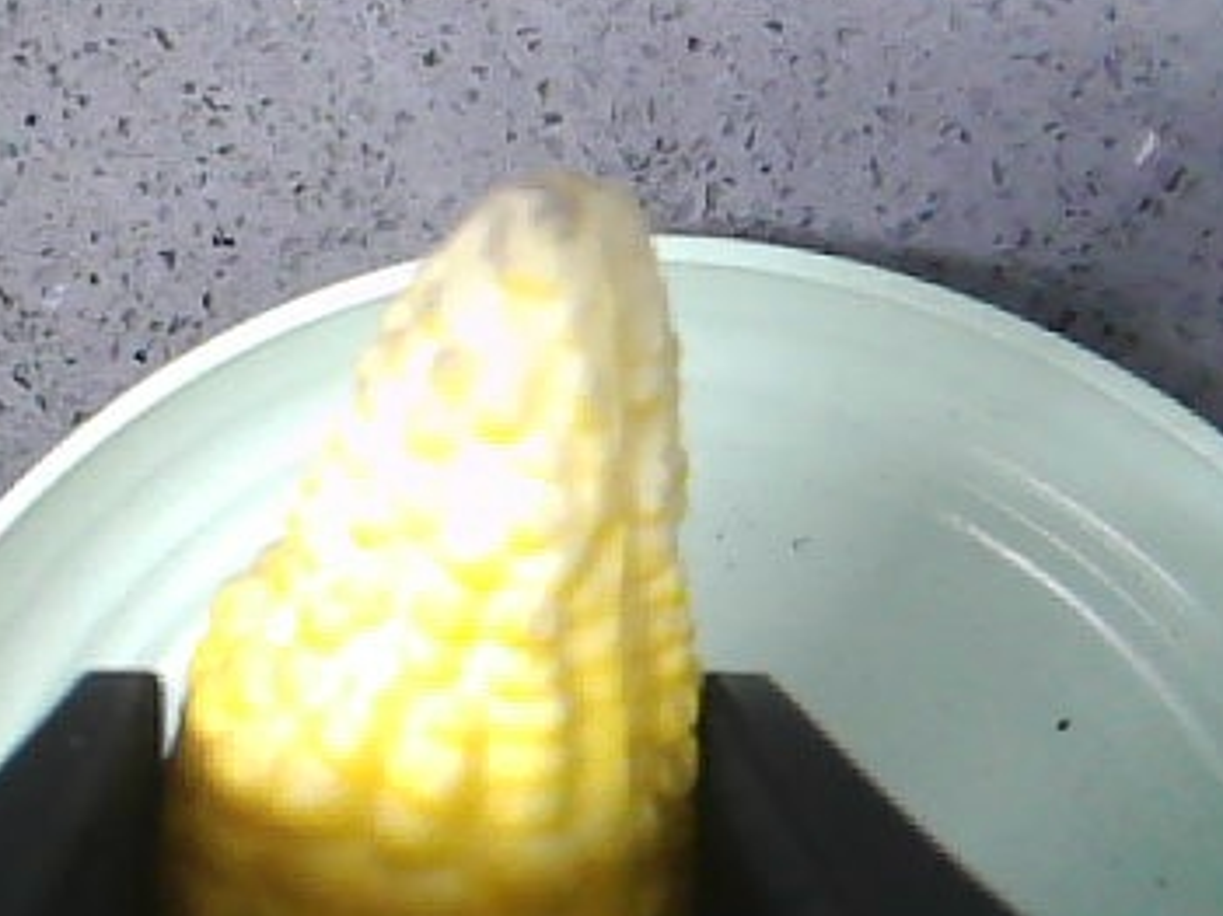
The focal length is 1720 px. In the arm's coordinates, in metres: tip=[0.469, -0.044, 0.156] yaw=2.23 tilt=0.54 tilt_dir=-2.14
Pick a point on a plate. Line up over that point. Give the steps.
Plate: at (1088, 641)
Going straight down, the gripper lands at: (433, 801)
Error right in the image ≈ 0.060 m
Error up in the image ≈ 0.012 m
Image right, in the arm's axes = (cos(yaw), sin(yaw)) = (cos(2.23), sin(2.23)) = (-0.612, 0.790)
Image up, in the arm's axes = (-sin(yaw), cos(yaw)) = (-0.790, -0.612)
Move = error right · image right + error up · image up = 0.060 · (-0.612, 0.790) + 0.012 · (-0.790, -0.612) = (-0.046, 0.040) m
Target = tip + move = (0.469, -0.044) + (-0.046, 0.040) = (0.423, -0.004) m
Length of the move = √((-0.046)² + 0.040²) = 0.061 m
Already lined up (within 0.02 m)? 0.061 ≥ 0.02, so no
